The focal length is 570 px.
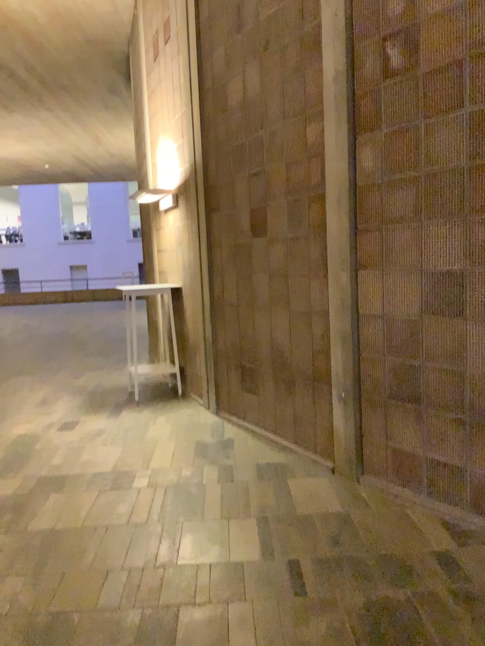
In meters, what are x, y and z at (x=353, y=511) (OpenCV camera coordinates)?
(0.63, 1.06, 3.20)

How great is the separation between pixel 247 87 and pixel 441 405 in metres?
2.71

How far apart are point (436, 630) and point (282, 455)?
2.08 meters

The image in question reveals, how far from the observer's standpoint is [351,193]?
132 inches

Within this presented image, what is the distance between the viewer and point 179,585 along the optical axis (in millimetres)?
2529

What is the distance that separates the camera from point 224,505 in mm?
3329

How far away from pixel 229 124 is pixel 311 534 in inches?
123

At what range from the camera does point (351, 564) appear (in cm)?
264

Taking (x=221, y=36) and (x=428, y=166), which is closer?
(x=428, y=166)

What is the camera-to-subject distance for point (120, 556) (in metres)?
2.80

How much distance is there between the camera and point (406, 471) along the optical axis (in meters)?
3.21

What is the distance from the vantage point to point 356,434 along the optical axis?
11.5 ft

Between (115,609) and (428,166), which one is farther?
(428,166)

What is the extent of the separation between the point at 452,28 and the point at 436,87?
26 cm

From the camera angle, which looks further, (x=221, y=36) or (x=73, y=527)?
(x=221, y=36)

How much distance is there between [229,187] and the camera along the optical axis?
15.0 feet

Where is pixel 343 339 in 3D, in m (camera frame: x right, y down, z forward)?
(0.62, 0.10, 3.48)

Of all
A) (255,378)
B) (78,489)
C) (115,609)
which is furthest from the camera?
(255,378)

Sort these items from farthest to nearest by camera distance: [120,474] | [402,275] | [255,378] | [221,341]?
[221,341], [255,378], [120,474], [402,275]

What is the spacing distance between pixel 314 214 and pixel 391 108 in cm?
83

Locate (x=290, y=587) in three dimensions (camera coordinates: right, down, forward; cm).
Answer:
(21, 116, 248)

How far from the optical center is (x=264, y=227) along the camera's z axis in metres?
4.16

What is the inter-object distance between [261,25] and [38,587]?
3.75 metres
